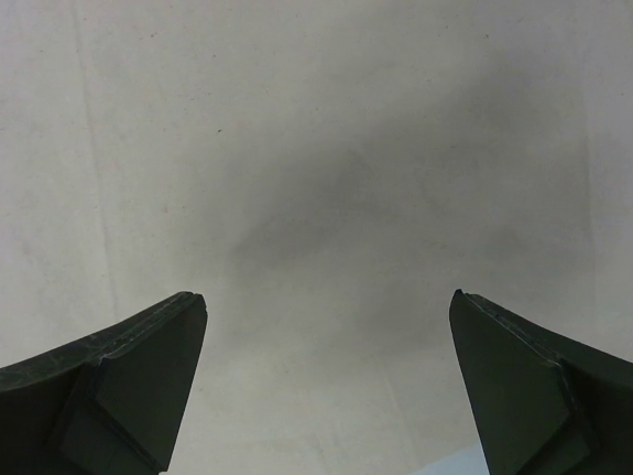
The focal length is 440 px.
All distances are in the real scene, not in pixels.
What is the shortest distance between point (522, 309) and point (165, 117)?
0.163 m

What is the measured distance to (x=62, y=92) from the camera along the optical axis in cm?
16.2

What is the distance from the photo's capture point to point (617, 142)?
0.529 ft

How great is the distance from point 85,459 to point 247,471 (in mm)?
147

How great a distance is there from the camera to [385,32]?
15.4cm

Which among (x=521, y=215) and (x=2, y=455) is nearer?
(x=2, y=455)

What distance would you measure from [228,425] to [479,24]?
0.197m

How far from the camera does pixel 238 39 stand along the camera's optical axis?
156 mm

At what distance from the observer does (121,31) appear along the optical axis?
15.6cm

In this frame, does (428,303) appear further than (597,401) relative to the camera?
Yes

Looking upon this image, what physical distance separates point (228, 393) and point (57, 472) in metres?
0.128

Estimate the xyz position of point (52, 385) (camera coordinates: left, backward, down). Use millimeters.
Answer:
(43, -71, 24)

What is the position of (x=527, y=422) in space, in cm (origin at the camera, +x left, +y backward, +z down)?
(-4.6, -9.2, 4.0)

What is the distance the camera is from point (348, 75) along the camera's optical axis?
15.8cm

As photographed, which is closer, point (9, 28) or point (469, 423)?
point (9, 28)

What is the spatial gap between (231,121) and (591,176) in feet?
0.461

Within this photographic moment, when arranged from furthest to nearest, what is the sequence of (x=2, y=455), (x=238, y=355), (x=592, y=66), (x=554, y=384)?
(x=238, y=355) → (x=592, y=66) → (x=554, y=384) → (x=2, y=455)

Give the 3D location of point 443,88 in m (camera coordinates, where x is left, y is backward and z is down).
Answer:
(-0.047, -0.158, -0.055)

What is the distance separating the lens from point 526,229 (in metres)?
0.172

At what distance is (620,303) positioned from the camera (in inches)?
7.06

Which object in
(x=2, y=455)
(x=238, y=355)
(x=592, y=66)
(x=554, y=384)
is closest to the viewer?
(x=2, y=455)

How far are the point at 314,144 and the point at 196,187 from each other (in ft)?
0.160

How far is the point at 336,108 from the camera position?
161 millimetres
